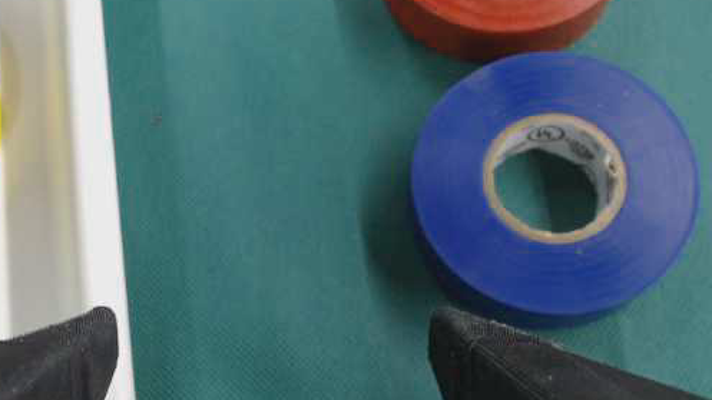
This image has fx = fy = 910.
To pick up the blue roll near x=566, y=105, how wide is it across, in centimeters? About 7.5 centimeters
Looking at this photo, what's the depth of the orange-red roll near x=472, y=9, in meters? About 0.261 meters
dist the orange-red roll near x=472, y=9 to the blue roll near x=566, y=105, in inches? About 1.5 inches
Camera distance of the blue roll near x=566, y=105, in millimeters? About 250 millimeters
